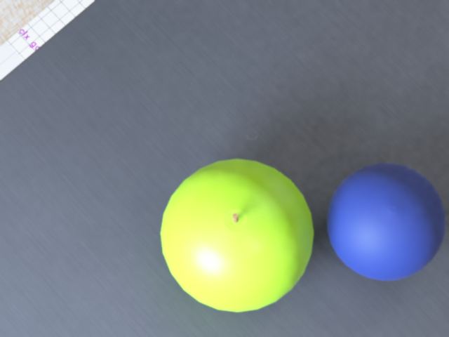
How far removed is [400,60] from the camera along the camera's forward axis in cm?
56.1

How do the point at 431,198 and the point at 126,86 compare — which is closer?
the point at 431,198

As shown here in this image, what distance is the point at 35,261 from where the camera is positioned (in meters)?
0.541

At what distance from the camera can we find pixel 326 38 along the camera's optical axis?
56.6cm

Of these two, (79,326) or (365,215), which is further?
(79,326)

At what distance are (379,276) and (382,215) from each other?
33 millimetres

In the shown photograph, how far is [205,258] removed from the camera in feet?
1.561

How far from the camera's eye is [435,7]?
0.568 meters

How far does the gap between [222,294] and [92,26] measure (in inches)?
6.91

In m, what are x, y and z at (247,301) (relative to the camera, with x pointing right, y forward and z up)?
(0.010, 0.486, -0.061)

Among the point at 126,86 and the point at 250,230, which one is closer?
the point at 250,230

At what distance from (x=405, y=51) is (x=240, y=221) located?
0.151 m

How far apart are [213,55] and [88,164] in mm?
89

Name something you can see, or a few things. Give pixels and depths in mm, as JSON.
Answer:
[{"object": "ball", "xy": [386, 221], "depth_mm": 483}]

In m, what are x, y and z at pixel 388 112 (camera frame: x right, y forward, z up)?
(0.086, 0.554, 0.029)

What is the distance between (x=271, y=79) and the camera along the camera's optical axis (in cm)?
56.1

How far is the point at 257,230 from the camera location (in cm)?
47.4

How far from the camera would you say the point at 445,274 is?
53.2 cm
